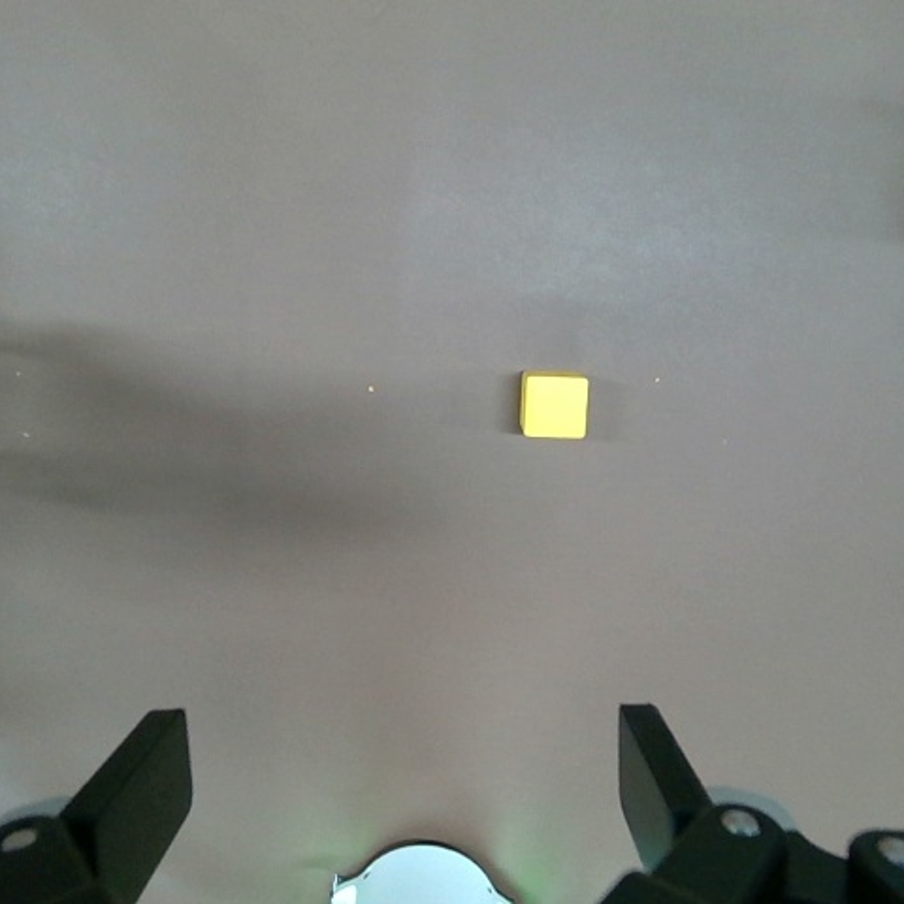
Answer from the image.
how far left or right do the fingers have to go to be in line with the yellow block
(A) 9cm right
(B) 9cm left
A
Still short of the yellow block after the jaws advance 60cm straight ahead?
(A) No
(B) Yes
A
